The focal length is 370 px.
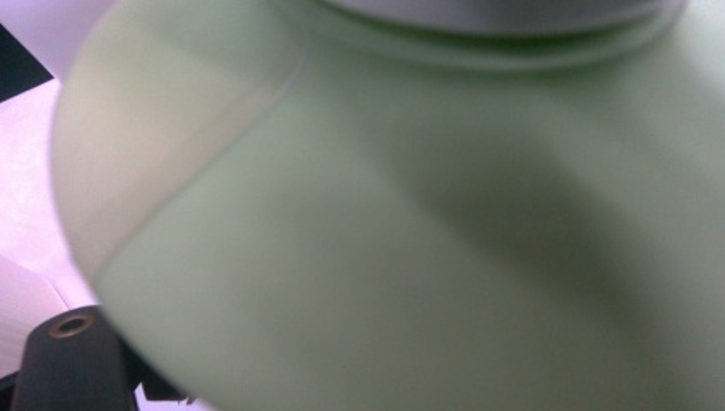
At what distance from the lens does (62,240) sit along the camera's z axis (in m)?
0.245

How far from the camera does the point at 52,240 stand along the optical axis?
0.805 ft

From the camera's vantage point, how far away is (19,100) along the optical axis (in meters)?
0.313

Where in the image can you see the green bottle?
[385,240]
